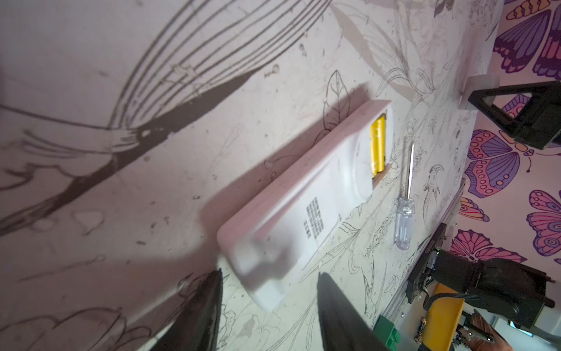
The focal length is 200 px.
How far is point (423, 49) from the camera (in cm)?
19.5
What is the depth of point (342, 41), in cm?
11.8
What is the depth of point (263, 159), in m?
0.100
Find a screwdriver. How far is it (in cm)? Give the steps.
Pixel: (406, 204)
Endpoints: (402, 249), (412, 143)
Apparent span = √((412 − 402)² + (249 − 143)²) = 106 px
Actual span ≈ 13.4 cm
Distance from the camera = focal length × actual span ÷ apparent span = 200 × 13.4 ÷ 106 = 25.3 cm
